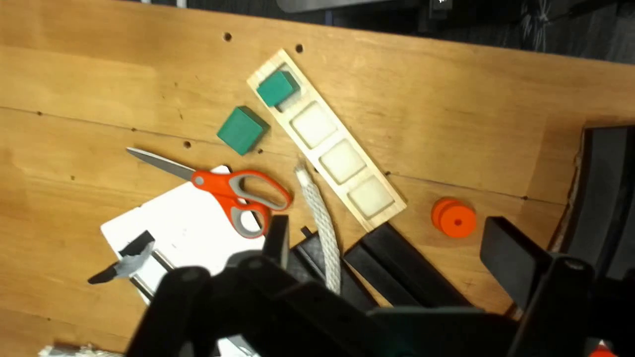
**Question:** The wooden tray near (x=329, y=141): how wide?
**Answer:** About 5.5 cm.

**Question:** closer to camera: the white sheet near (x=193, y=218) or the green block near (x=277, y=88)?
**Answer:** The green block.

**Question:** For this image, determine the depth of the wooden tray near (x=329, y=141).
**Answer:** About 39.7 cm.

